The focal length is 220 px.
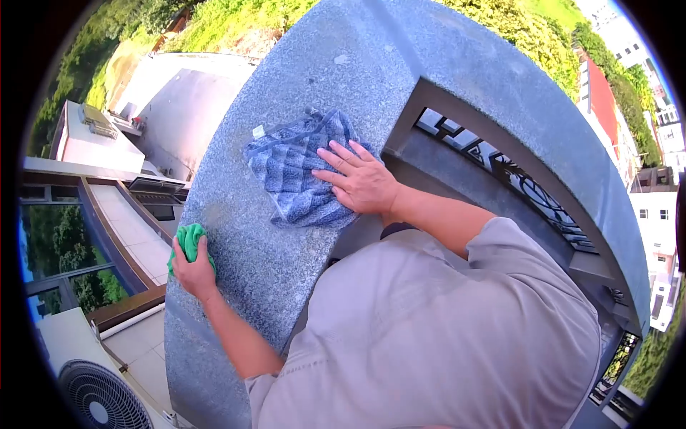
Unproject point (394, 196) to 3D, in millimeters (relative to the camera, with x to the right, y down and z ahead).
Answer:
(74, -51, 411)

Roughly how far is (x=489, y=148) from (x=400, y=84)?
34.69 inches

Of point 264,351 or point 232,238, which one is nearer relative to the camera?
point 264,351

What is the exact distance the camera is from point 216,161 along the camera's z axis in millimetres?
451

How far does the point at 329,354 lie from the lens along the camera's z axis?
22.5 centimetres

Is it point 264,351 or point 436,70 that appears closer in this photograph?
point 264,351

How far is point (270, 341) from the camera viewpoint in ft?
1.55

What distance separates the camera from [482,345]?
0.12 m

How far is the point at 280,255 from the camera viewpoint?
46.1 cm

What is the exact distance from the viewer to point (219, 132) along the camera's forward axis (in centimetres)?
44.5

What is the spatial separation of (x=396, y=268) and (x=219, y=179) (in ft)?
1.47

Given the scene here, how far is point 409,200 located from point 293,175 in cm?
24.2

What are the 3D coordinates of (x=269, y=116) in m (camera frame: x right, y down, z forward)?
(-0.204, -0.252, 0.446)

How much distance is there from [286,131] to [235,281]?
37.1cm

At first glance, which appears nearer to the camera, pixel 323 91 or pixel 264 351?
pixel 264 351

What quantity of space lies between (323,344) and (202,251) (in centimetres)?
33.7

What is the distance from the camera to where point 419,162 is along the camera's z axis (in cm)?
117.6

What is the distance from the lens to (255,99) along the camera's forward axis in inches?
17.43

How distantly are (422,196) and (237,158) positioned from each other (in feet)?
1.38

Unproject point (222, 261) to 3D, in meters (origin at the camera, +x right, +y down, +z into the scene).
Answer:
(-0.322, 0.092, 0.459)

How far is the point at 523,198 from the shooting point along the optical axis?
1152mm
